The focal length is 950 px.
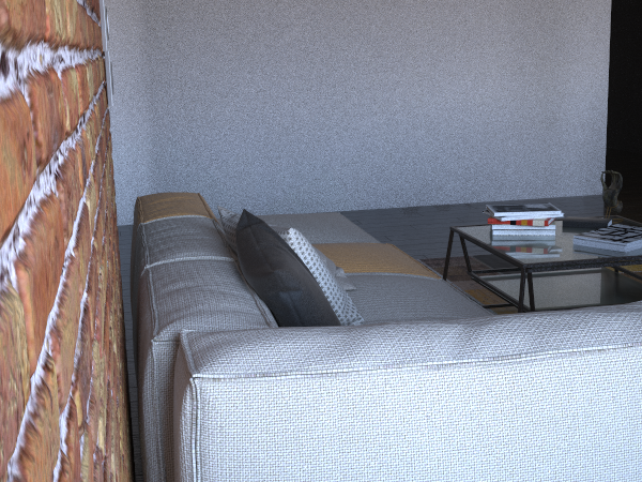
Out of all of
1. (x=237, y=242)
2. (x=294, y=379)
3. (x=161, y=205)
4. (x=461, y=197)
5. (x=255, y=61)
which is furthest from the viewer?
(x=461, y=197)

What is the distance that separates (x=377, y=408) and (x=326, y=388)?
0.10 m

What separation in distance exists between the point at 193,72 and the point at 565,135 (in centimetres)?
281

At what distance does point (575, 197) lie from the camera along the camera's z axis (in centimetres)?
730

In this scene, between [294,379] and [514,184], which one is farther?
[514,184]

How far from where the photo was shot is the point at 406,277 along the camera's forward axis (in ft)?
10.9

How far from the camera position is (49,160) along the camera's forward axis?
1.67ft

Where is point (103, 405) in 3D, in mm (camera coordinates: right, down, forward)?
(-220, 167, 944)

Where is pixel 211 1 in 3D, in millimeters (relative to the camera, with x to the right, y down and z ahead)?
(-758, -1652, 6533)

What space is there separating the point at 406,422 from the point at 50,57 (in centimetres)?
120

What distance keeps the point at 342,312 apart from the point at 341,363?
37.4 inches

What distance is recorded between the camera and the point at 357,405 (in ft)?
5.51

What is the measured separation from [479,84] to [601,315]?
5358 millimetres

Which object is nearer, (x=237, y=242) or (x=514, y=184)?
(x=237, y=242)

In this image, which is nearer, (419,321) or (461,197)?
(419,321)

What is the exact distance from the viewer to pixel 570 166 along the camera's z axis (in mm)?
7309

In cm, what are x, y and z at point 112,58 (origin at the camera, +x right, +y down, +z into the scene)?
(-144, -126, 647)

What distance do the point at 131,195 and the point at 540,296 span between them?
365cm

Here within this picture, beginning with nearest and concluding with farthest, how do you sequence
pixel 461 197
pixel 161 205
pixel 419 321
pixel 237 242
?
pixel 419 321 < pixel 237 242 < pixel 161 205 < pixel 461 197

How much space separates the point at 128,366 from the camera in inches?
144

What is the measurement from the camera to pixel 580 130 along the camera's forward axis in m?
7.27

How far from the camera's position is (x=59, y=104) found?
605 millimetres

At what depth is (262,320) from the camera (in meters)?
2.01
